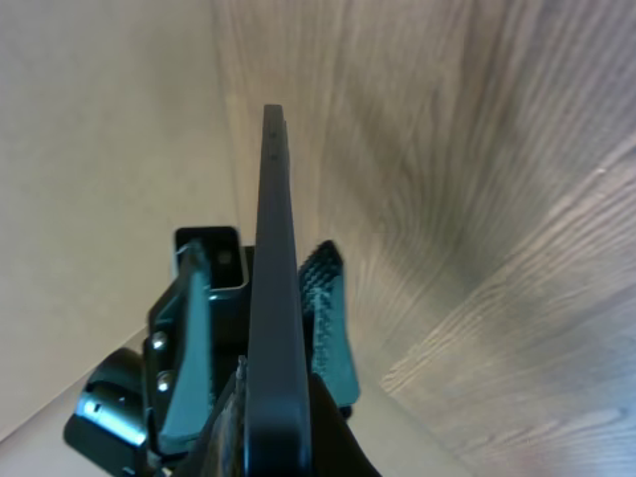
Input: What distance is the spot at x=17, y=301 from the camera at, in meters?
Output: 0.475 m
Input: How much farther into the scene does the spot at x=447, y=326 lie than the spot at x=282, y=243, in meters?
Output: 0.432 m
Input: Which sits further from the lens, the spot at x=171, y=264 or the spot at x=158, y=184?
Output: the spot at x=171, y=264
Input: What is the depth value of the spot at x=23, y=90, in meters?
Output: 0.337 m
